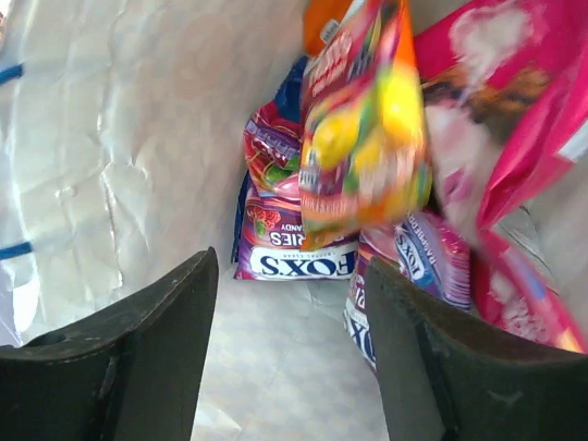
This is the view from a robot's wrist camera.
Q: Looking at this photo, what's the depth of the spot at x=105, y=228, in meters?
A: about 0.196 meters
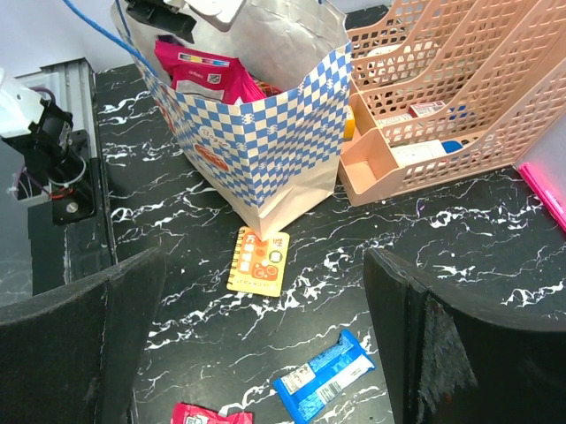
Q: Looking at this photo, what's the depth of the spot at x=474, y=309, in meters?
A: about 0.078 meters
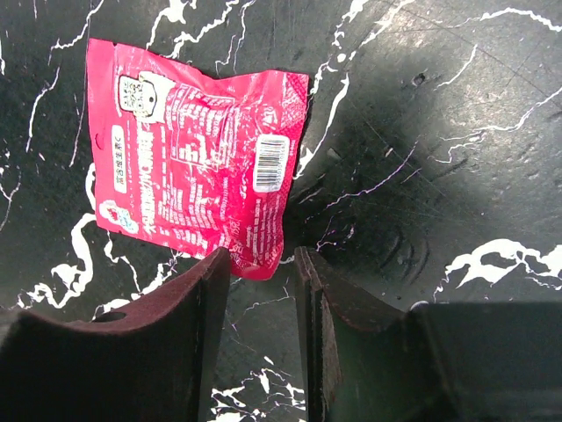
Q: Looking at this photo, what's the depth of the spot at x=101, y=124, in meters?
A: about 0.159 meters
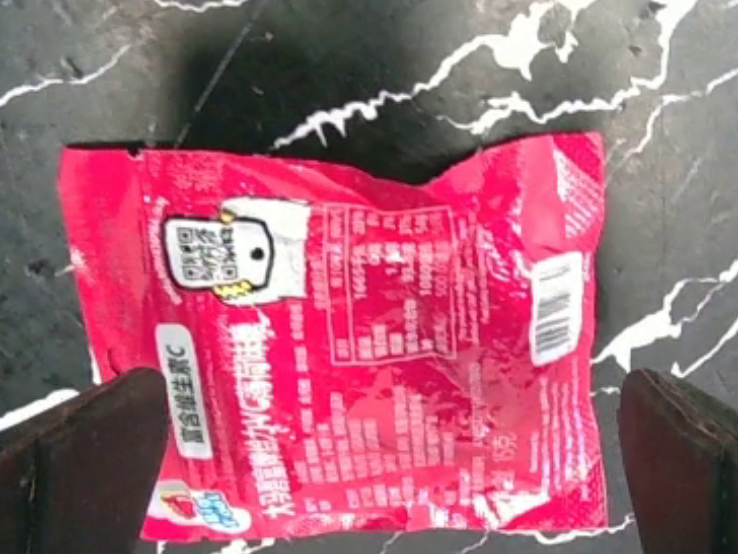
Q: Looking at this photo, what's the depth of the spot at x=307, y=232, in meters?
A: about 0.137 meters
